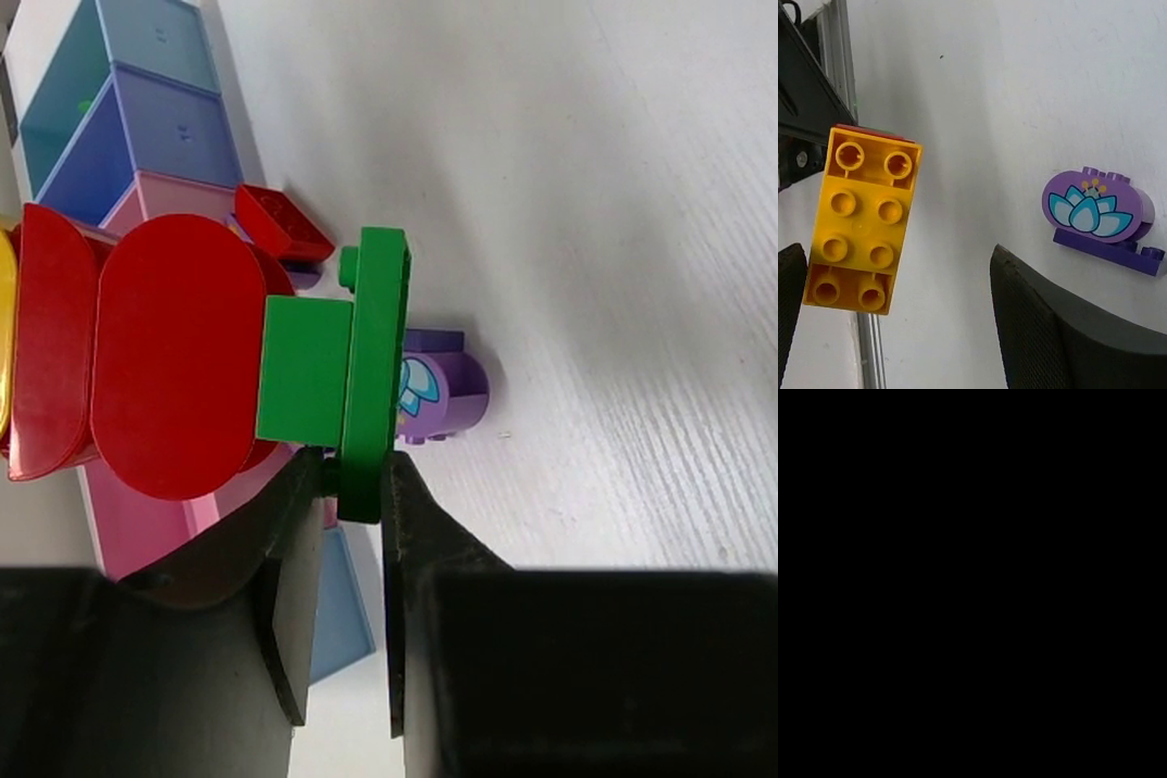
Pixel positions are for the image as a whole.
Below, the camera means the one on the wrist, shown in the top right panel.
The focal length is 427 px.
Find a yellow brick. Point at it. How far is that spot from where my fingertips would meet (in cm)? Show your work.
Where the fingertips would meet: pixel (897, 255), depth ≈ 14.9 cm
Yellow brick: pixel (860, 218), depth ≈ 14.5 cm
Ahead = object depth - fingertip depth = 14.5 - 14.9 = -0.4 cm
Right of the fingertips ≈ -1.2 cm
Down from the fingertips ≈ -1.3 cm
Total distance = sqrt(ahead^2 + right^2 + down^2) = sqrt((-0.4)^2 + (-1.2)^2 + (-1.3)^2) = 1.8 cm
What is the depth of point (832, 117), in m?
0.223
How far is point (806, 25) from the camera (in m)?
0.544
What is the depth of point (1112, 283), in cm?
28.2
